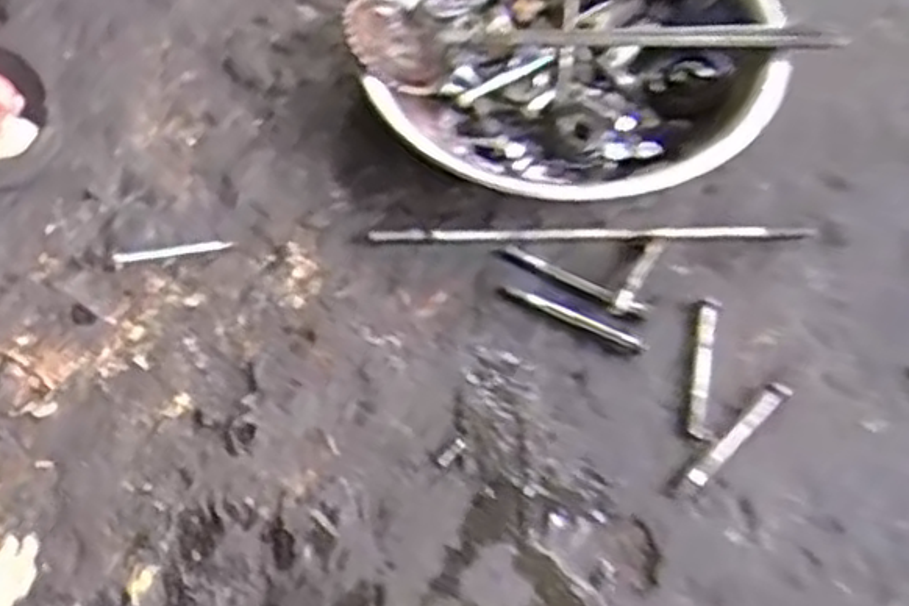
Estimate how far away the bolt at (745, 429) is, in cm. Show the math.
Opposite edges: (784, 385), (689, 484)
Actual size ≈ 5.7 cm
Apparent size = √((784 − 689)² + (484 − 385)²) = 137 px
Focal length ≈ 980 px
Depth = focal length × actual size ÷ apparent size = 980 × 5.7 ÷ 137 = 40.8 cm
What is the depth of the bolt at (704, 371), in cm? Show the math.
Opposite edges: (707, 300), (697, 439)
Actual size ≈ 6.0 cm
Apparent size = √((707 − 697)² + (439 − 300)²) = 139 px
Depth = focal length × actual size ÷ apparent size = 980 × 6.0 ÷ 139 = 42.3 cm
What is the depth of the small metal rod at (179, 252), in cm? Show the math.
Opposite edges: (112, 260), (234, 244)
Actual size ≈ 6.1 cm
Apparent size = √((234 − 112)² + (260 − 244)²) = 123 px
Depth = focal length × actual size ÷ apparent size = 980 × 6.1 ÷ 123 = 48.6 cm
